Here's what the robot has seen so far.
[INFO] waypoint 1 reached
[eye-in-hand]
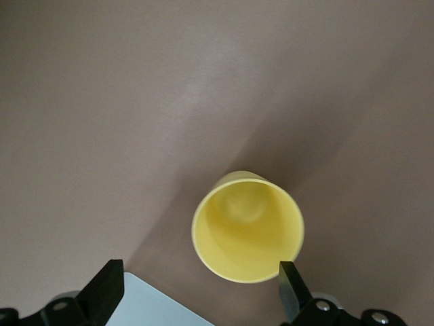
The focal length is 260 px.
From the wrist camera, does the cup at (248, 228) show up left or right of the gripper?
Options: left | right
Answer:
right
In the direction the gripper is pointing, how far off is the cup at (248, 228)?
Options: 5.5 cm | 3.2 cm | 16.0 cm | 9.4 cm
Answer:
9.4 cm
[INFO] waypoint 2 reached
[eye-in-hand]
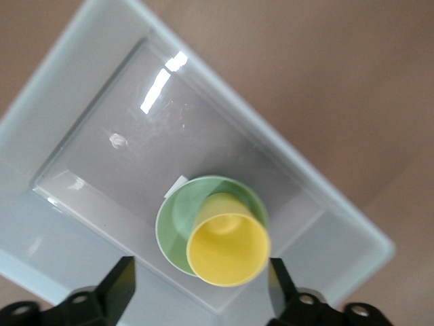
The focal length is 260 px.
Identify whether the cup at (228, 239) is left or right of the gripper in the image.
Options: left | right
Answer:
right
